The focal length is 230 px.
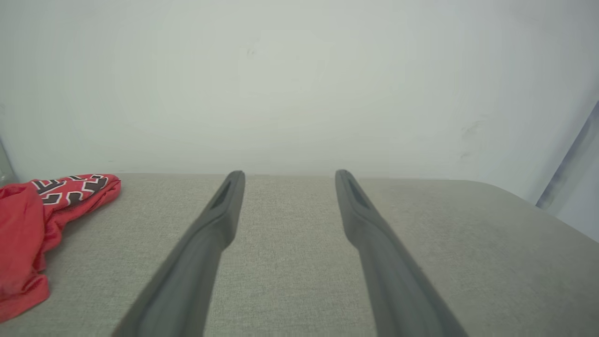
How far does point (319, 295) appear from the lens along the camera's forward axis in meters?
0.245

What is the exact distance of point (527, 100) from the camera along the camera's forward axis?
0.752 meters

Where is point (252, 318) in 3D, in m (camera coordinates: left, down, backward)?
(0.045, 0.151, -0.216)

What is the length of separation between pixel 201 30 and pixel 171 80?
0.141 metres

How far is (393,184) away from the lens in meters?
0.530

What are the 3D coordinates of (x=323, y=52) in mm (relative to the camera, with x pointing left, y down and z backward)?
(-64, -284, -591)

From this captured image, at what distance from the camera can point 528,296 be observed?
273 mm

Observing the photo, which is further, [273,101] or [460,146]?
[460,146]

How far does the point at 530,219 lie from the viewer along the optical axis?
455 millimetres

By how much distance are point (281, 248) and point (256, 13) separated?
1.728ft

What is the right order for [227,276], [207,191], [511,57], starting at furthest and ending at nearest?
[511,57]
[207,191]
[227,276]

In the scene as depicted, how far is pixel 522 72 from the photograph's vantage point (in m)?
0.707

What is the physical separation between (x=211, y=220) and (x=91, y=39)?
68.0 centimetres

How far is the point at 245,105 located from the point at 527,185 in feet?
3.880

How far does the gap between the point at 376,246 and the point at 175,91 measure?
637 mm

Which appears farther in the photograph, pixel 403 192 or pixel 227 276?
pixel 403 192

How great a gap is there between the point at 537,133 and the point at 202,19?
118.8cm

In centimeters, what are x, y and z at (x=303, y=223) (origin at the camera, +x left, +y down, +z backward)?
(-0.7, 9.5, -35.0)

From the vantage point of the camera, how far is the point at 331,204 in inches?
16.05

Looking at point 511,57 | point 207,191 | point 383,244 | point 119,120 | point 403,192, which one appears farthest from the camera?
point 511,57

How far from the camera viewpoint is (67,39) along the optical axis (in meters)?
0.486

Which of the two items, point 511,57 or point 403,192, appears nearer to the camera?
point 403,192

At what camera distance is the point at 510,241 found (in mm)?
372
